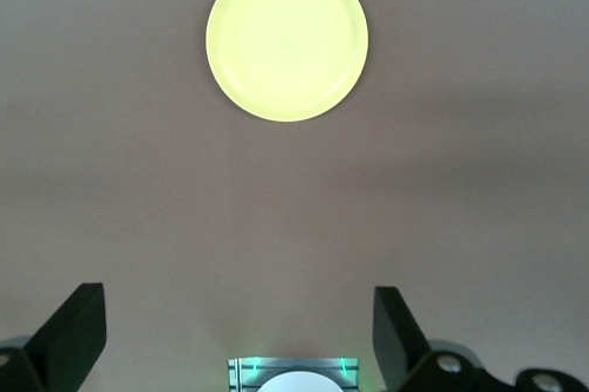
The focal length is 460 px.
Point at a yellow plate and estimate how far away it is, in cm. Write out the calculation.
Position in the image: (286, 30)
Edges: (207, 39), (367, 39)
Size in the image = 367 - 207 = 160 px
Actual size ≈ 18.3 cm
Depth = focal length * actual size / size in the image = 460 * 18.3 / 160 = 52.6 cm
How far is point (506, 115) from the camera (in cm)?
54.9
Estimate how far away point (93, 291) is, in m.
0.142
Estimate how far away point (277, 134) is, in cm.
56.4
